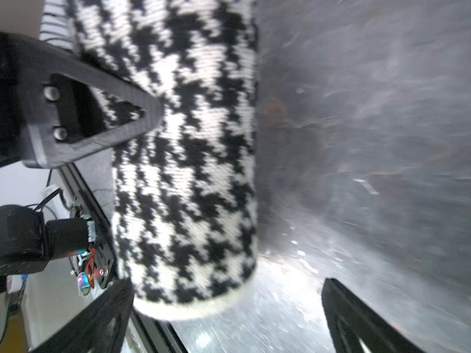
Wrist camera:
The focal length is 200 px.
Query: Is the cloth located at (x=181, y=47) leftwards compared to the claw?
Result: yes
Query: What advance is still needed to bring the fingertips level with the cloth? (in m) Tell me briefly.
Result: That'd be 0.054 m.
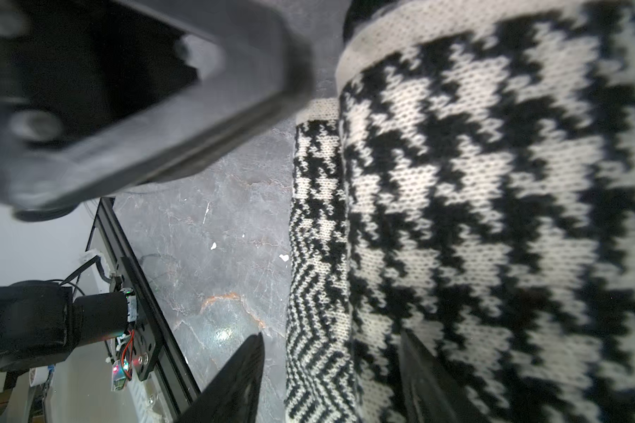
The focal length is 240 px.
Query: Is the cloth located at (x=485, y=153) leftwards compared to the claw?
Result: no
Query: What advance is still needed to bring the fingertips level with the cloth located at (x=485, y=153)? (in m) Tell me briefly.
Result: That'd be 0.021 m.
